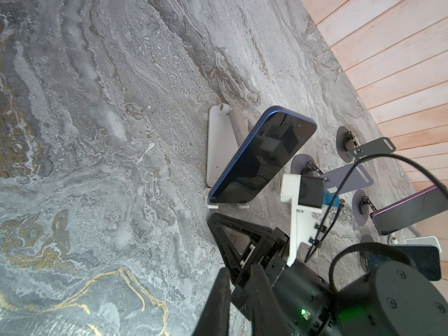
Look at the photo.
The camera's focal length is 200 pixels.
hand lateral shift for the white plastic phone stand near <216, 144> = 30 millimetres to the left
